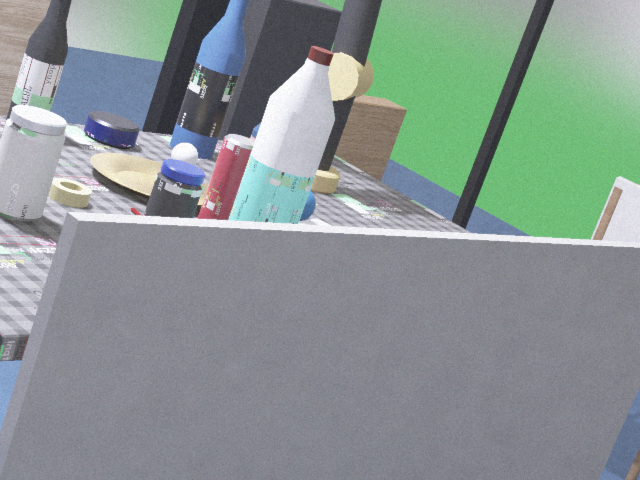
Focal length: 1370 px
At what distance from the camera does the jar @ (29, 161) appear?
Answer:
About 1.67m from the camera.
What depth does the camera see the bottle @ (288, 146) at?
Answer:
Looks like 1.72m.
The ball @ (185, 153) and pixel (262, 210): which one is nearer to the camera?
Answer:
It looks like pixel (262, 210) is nearer.
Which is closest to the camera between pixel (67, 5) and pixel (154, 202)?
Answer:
It looks like pixel (154, 202) is nearer.
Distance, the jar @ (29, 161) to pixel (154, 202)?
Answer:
Roughly 0.18m.
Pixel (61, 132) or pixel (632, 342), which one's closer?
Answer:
Going with pixel (61, 132).
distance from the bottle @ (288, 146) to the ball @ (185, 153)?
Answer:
roughly 0.48m
